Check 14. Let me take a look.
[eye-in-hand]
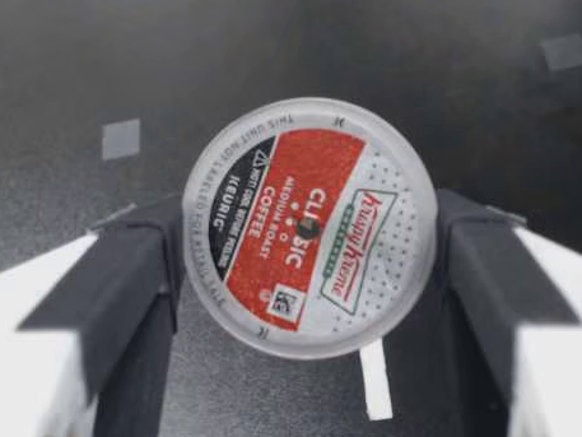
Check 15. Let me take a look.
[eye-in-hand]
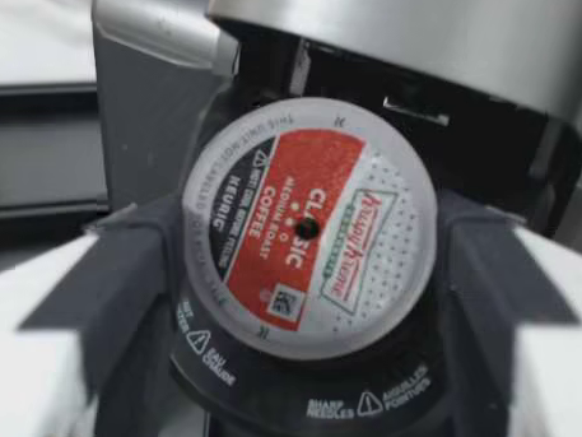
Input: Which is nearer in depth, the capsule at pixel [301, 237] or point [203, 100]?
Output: the capsule at pixel [301, 237]
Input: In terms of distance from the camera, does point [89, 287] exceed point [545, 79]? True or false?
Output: false
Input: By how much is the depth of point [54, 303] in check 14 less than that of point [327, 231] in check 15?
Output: 4.2cm
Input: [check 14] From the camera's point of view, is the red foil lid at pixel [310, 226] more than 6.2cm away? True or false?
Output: true
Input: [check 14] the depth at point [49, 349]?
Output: 6.9cm
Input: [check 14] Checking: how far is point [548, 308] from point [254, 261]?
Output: 5.6cm
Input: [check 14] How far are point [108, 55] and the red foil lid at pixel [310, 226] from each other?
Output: 33.2cm
